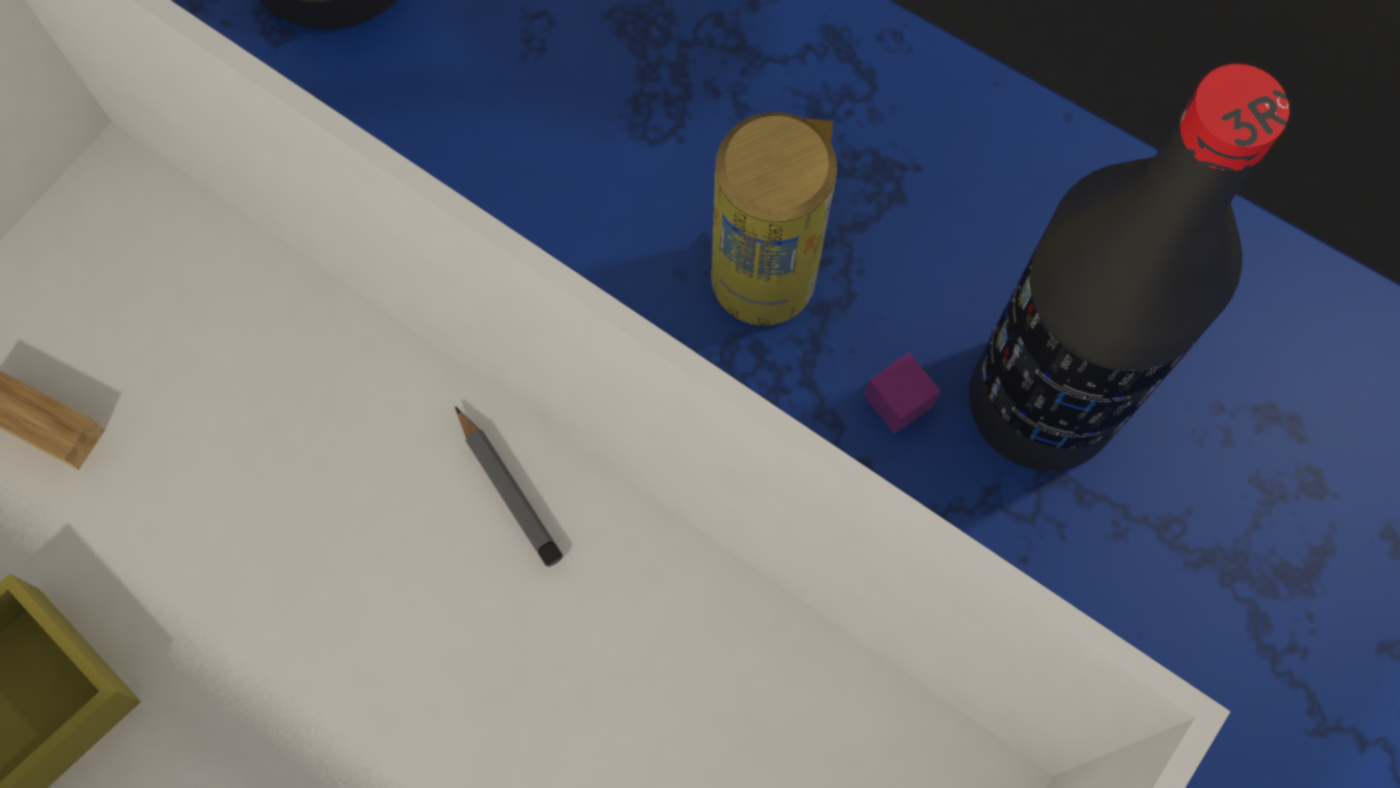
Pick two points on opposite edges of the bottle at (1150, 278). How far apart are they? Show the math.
Real span ≈ 7.4 cm
Edges: (1061, 201), (1207, 327)
Span in pixels = √((1207 - 1061)² + (327 - 201)²) = 193 px
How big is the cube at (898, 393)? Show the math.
Real span ≈ 3.0 cm
Edges: (876, 410), (926, 375)
Span in pixels = √((926 - 876)² + (410 - 375)²) = 61 px
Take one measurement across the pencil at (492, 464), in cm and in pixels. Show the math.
Real span ≈ 9.5 cm
Edges: (455, 406), (556, 563)
Span in pixels = √((556 - 455)² + (563 - 406)²) = 187 px
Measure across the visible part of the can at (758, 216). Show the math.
Real span ≈ 5.0 cm
Edges: (714, 210), (825, 226)
Span in pixels = √((825 - 714)² + (226 - 210)²) = 112 px
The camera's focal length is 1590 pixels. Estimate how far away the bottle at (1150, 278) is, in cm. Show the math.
Depth = focal length · real span / span in pixels = 1590 · 7.4 / 193 = 61.0 cm
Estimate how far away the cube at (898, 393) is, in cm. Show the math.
Depth = focal length · real span / span in pixels = 1590 · 3.0 / 61 = 78.2 cm
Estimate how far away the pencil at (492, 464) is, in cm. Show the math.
Depth = focal length · real span / span in pixels = 1590 · 9.5 / 187 = 80.8 cm
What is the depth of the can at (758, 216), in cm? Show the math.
Depth = focal length · real span / span in pixels = 1590 · 5.0 / 112 = 71.0 cm
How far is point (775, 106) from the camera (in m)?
0.851
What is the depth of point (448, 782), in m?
0.735
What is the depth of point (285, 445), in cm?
78.6
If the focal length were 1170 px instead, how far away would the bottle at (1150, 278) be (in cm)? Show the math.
Depth = focal length · real span / span in pixels = 1170 · 7.4 / 193 = 44.9 cm
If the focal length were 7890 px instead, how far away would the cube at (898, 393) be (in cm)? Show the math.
Depth = focal length · real span / span in pixels = 7890 · 3.0 / 61 = 388.0 cm
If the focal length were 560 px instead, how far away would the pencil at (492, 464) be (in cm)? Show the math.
Depth = focal length · real span / span in pixels = 560 · 9.5 / 187 = 28.4 cm
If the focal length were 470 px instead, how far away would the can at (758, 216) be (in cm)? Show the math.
Depth = focal length · real span / span in pixels = 470 · 5.0 / 112 = 21.0 cm
